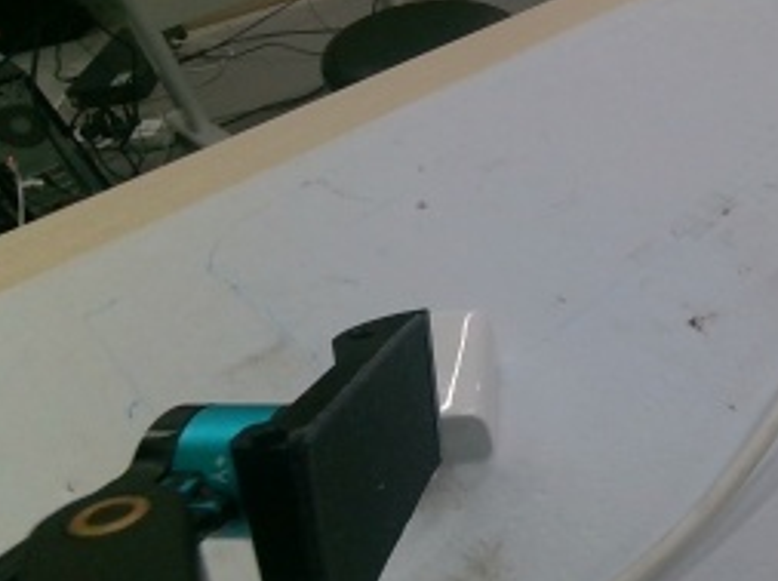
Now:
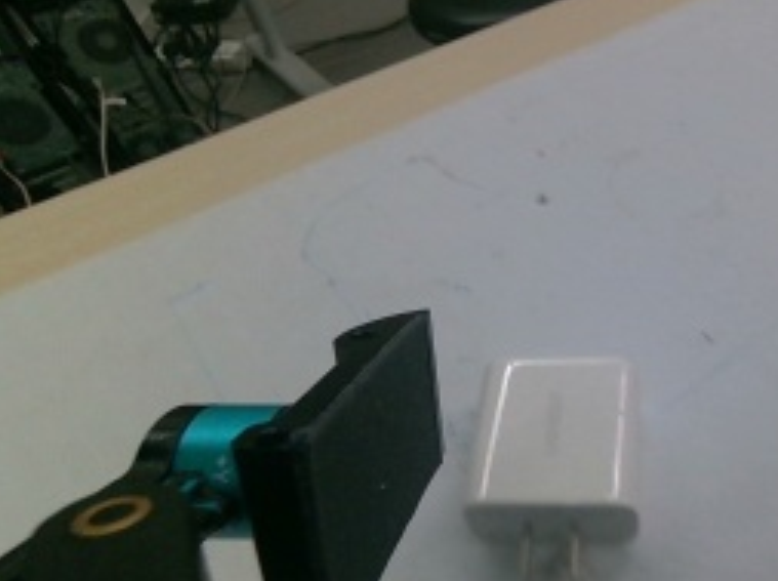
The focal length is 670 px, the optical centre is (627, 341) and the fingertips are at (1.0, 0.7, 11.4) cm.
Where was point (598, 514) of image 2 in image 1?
[452, 427]
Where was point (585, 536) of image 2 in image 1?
[452, 456]
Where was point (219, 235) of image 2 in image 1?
[131, 260]
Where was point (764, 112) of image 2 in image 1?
[616, 119]
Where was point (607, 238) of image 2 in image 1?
[477, 230]
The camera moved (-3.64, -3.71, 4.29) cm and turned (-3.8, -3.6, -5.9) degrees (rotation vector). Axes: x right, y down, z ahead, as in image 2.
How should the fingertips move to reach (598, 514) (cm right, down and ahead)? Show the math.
Same point in image 1: (452, 427)
Lens distortion: small
With the camera's turn undone = (452, 427) rotated by (3.8, 3.6, 5.9) degrees = (492, 365)
Disparity in y = 365 - 514 = -149 px
Pixels from centre = 365 - 341 = 24 px
Depth = (focal length * move down - pixels from centre * move ahead) / disparity = (670 * (-3.71) - 24 * 4.29) / (-149) = (-2485.7 - 102.96) / (-149) = -2588.66 / (-149) = 17.4 cm
Right of the camera = (x - centre x) * depth / focal length = (598 - 627) * 17.4 / 670 = -0.8 cm
Down from the camera = (y - centre y) * depth / focal length = (514 - 341) * 17.4 / 670 = 4.5 cm
From the fingertips = (right, down, depth) - fingertips = (-0.8, 4.5, 17.4) - (1.0, 0.7, 11.4) = (-1.8, 3.8, 6.0) cm
Between the fingers? no
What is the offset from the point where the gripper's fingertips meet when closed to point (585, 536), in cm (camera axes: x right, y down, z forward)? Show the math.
Same point in image 1: (452, 456)
Lens distortion: small
With the camera's turn undone = (452, 456) rotated by (3.8, 3.6, 5.9) degrees = (489, 393)
Disparity in y = 393 - 536 = -143 px
Pixels from centre = 393 - 341 = 52 px
Depth = (focal length * move down - pixels from centre * move ahead) / disparity = (670 * (-3.71) - 52 * 4.29) / (-143) = (-2485.7 - 223.08) / (-143) = -2708.78 / (-143) = 18.9 cm
Right of the camera = (x - centre x) * depth / focal length = (585 - 627) * 18.9 / 670 = -1.2 cm
Down from the camera = (y - centre y) * depth / focal length = (536 - 341) * 18.9 / 670 = 5.5 cm
From the fingertips = (right, down, depth) - fingertips = (-1.2, 5.5, 18.9) - (1.0, 0.7, 11.4) = (-2.2, 4.8, 7.5) cm
Between the fingers? no
